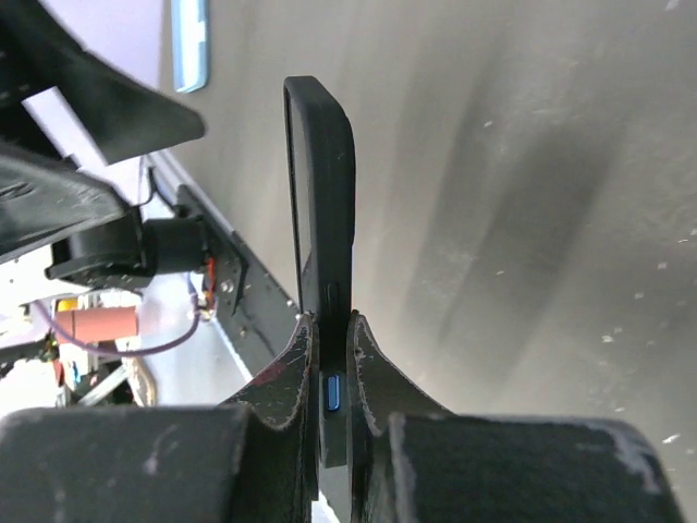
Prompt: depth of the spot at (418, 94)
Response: roughly 24cm

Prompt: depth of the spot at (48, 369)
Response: roughly 277cm

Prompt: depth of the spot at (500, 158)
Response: roughly 20cm

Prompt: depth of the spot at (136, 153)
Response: roughly 26cm

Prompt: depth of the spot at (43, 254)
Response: roughly 39cm

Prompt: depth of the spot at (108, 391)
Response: roughly 255cm

